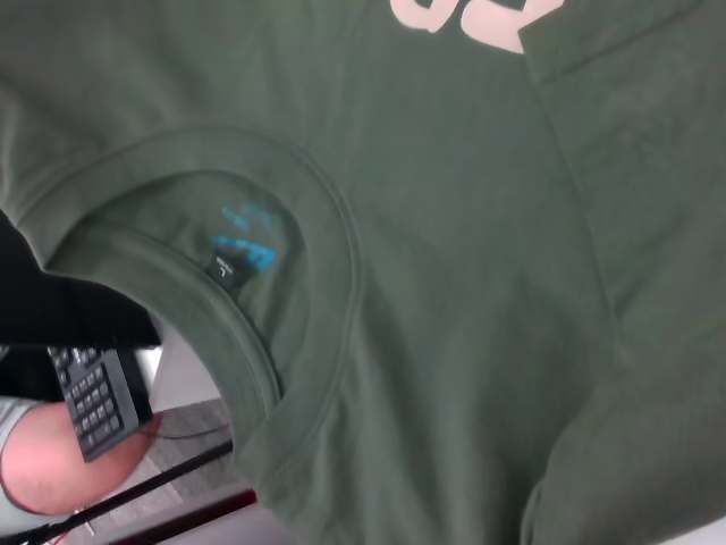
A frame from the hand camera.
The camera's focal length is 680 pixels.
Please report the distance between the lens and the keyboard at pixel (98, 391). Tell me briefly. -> That's 72.9 cm.
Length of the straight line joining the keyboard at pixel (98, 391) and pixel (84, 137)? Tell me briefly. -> ~42.3 cm
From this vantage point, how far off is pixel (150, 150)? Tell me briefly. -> Somewhere near 36.1 cm.
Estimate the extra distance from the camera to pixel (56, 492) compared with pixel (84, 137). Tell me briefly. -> 41.4 cm.
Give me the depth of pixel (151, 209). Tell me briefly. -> Pixel (151, 209) sits about 37.1 cm away.
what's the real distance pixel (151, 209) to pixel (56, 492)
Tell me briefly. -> Roughly 56.1 cm.
